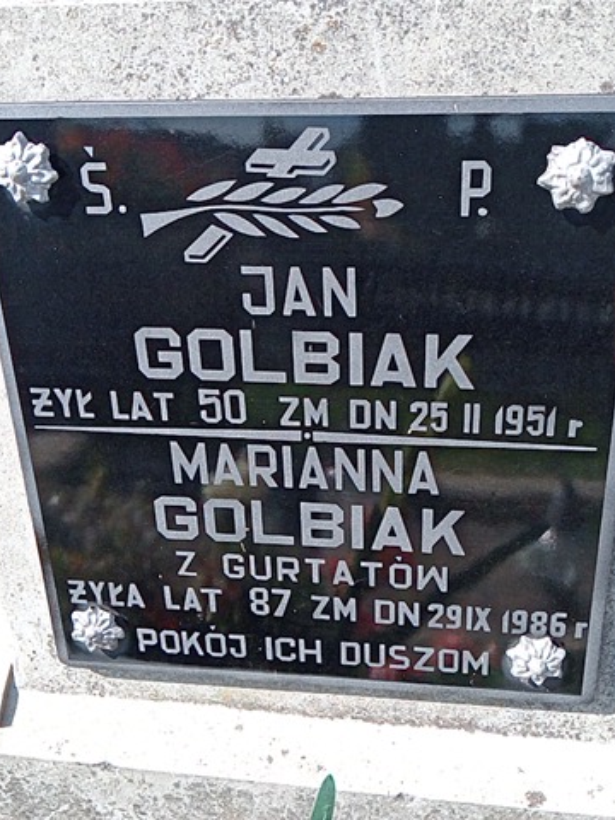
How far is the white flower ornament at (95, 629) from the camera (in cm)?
78.7
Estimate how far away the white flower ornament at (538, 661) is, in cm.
74.4
